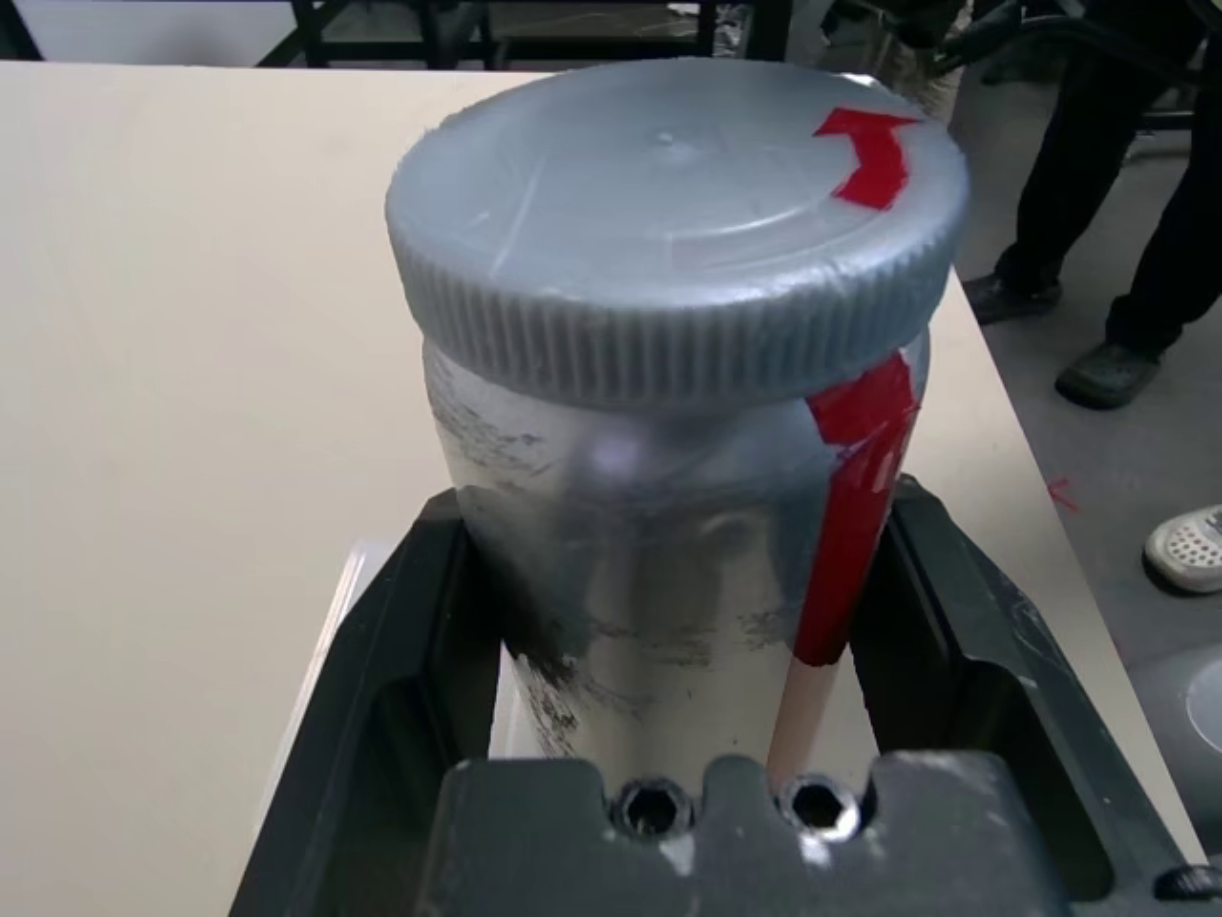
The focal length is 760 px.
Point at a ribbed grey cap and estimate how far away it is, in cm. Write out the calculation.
Position in the image: (652, 234)
Opposite edges: (394, 248), (960, 216)
Apparent span = sqrt((960 - 394)**2 + (248 - 216)**2) = 567 px
Actual span ~ 5.4 cm
Depth = focal length * actual span / apparent span = 760 * 5.4 / 567 = 7.2 cm
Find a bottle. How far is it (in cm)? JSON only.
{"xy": [676, 266], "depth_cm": 6.5}
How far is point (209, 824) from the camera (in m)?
0.214
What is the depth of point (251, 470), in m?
0.314
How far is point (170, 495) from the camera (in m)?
0.300
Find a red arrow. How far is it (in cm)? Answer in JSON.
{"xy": [875, 182], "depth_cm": 7.3}
